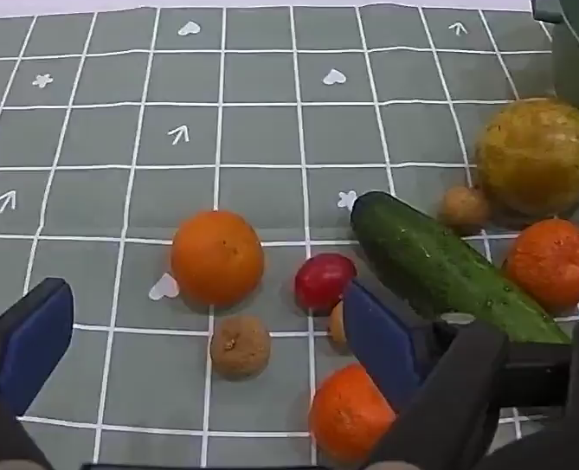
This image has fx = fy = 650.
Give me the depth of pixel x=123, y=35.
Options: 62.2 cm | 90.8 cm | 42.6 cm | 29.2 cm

42.6 cm

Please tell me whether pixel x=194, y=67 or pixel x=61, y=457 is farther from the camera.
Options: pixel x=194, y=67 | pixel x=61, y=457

pixel x=194, y=67

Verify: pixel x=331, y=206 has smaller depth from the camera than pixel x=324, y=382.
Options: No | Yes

No

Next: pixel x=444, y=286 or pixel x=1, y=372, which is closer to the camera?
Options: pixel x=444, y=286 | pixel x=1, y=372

pixel x=1, y=372

